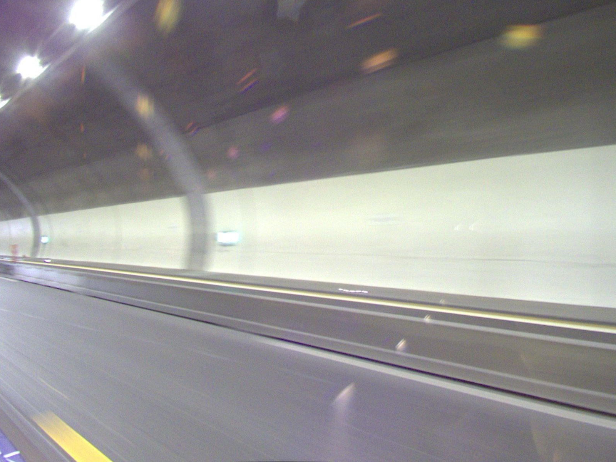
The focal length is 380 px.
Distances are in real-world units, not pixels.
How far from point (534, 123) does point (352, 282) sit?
5483 millimetres

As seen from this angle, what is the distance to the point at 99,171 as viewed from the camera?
1842 cm

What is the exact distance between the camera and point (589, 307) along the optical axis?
7.22 m

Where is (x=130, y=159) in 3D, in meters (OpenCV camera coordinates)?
(-7.77, -3.05, 16.36)

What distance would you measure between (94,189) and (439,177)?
18.1 m

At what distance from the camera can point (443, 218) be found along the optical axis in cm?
942

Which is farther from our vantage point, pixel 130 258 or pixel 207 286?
pixel 130 258

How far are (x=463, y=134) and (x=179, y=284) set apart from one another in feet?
27.5

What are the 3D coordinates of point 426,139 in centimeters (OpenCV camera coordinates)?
(277, -208, 922)

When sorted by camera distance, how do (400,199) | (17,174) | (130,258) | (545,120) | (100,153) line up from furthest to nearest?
(17,174), (130,258), (100,153), (400,199), (545,120)

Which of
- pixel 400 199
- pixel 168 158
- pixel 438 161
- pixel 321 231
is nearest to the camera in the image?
pixel 438 161

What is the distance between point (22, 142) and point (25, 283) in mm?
12200

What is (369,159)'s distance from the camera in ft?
33.7

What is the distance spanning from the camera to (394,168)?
390 inches

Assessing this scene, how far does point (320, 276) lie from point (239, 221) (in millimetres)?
4096

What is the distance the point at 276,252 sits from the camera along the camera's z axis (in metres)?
12.7

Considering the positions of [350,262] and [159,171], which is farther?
[159,171]

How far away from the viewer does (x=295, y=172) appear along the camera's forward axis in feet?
38.7

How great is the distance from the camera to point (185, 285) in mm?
11017

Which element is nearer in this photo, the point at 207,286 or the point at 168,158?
the point at 207,286

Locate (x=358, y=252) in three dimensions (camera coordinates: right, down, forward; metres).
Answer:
(1.39, 0.58, 10.77)

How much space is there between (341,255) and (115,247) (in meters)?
14.1

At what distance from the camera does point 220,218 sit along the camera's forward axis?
47.5 ft
